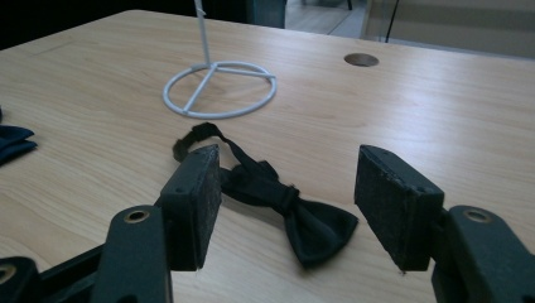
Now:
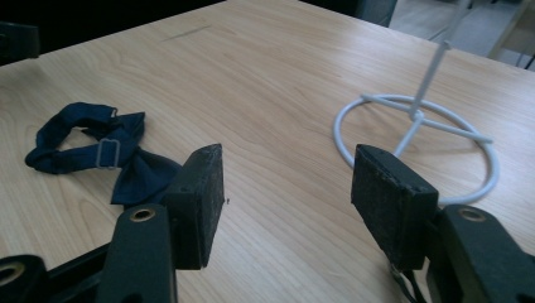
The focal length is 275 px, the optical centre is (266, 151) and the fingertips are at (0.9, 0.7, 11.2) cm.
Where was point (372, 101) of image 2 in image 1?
[200, 69]
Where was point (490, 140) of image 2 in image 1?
[274, 76]
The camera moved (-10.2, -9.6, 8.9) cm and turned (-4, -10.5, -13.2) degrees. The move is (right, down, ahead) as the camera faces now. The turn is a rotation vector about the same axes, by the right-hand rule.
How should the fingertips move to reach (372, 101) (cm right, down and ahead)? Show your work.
In image 1: (200, 69)
Lens distortion: small
With the camera's turn undone = (200, 69) rotated by (4, 10.5, 13.2) degrees = (273, 42)
Parallax in x = 273 - 372 = -99 px
Pixels from centre = 273 - 266 = 7 px
Depth = (focal length * move right - pixels from centre * move ahead) / parallax = (275 * (-10.2) - 7 * 8.9) / (-99) = (-2805 - 62.3) / (-99) = -2867.3 / (-99) = 29.0 cm
Right of the camera = (x - centre x) * depth / focal length = (372 - 266) * 29.0 / 275 = 11.2 cm
Down from the camera = (y - centre y) * depth / focal length = (101 - 151) * 29.0 / 275 = -5.3 cm
Offset = (right, down, depth) - fingertips = (11.2, -5.3, 29.0) - (0.9, 0.7, 11.2) = (10.3, -6.0, 17.8) cm
If I closed now, would that point be between the fingertips? no
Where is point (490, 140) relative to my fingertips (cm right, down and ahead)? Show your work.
In image 1: (274, 76)
Lens distortion: small
With the camera's turn undone = (274, 76) rotated by (4, 10.5, 13.2) degrees = (346, 63)
Parallax in x = 346 - 490 = -144 px
Pixels from centre = 346 - 266 = 80 px
Depth = (focal length * move right - pixels from centre * move ahead) / parallax = (275 * (-10.2) - 80 * 8.9) / (-144) = (-2805 - 712) / (-144) = -3517 / (-144) = 24.4 cm
Right of the camera = (x - centre x) * depth / focal length = (490 - 266) * 24.4 / 275 = 19.9 cm
Down from the camera = (y - centre y) * depth / focal length = (140 - 151) * 24.4 / 275 = -1.0 cm
Offset = (right, down, depth) - fingertips = (19.9, -1.0, 24.4) - (0.9, 0.7, 11.2) = (19.0, -1.7, 13.2) cm
If I closed now, would that point be between the fingertips? no
